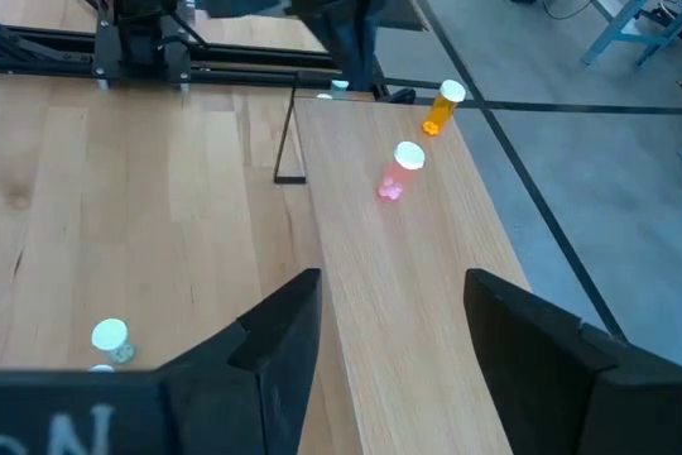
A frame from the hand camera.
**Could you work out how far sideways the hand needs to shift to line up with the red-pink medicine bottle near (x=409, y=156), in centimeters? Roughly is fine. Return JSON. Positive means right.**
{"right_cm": 4}

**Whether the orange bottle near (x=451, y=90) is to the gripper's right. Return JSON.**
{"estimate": true}

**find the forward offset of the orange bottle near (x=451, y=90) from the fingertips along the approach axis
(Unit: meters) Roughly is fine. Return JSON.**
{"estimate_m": 0.36}

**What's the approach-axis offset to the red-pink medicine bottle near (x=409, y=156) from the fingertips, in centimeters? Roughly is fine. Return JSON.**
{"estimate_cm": 26}

